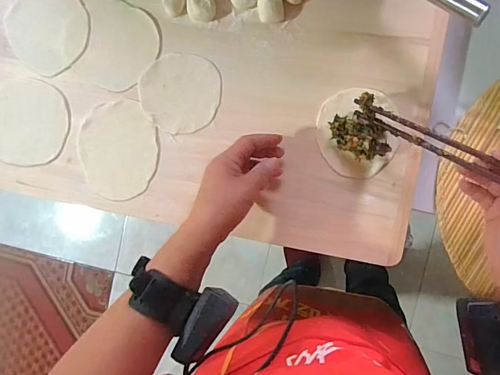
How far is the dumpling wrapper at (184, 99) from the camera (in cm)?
46.5
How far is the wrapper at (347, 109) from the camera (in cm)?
43.2
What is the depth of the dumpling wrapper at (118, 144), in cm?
47.1
